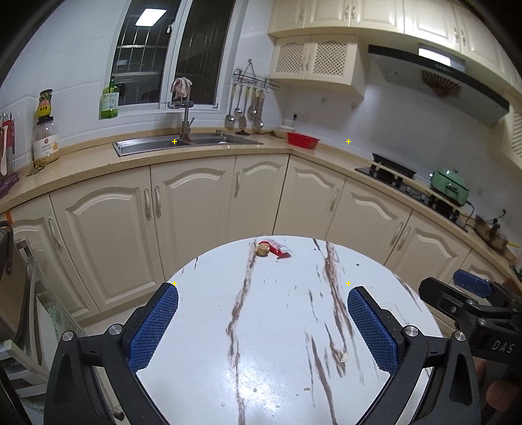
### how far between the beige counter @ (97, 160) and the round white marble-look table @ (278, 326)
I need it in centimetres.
89.1 cm.

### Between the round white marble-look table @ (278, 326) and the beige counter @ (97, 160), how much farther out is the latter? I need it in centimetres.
33.0 cm.

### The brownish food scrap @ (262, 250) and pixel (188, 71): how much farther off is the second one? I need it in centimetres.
69.5 cm.

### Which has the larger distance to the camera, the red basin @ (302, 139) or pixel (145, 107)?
The red basin @ (302, 139).

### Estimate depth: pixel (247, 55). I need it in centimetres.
126.4 cm.

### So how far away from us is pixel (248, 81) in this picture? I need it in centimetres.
141.1 cm.

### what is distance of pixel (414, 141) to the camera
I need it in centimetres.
112.9 cm.

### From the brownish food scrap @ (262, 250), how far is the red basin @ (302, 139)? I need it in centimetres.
121.1 cm.

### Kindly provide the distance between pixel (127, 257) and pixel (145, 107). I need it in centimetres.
98.2 cm.

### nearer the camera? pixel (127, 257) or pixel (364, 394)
Pixel (364, 394).

